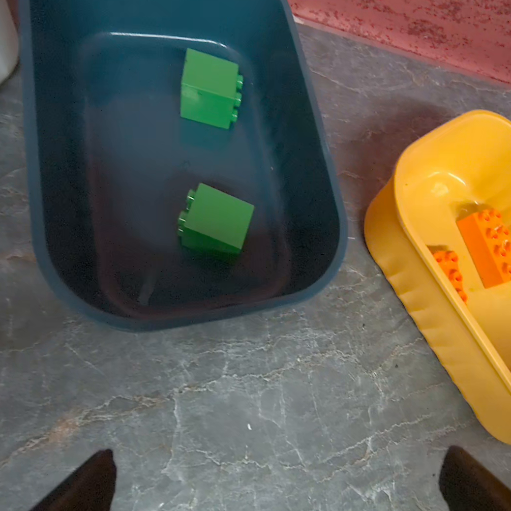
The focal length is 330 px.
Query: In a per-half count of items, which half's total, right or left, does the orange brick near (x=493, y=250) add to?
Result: Right
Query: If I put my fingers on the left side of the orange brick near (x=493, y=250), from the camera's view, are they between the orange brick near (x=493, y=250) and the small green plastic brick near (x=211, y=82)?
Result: Yes
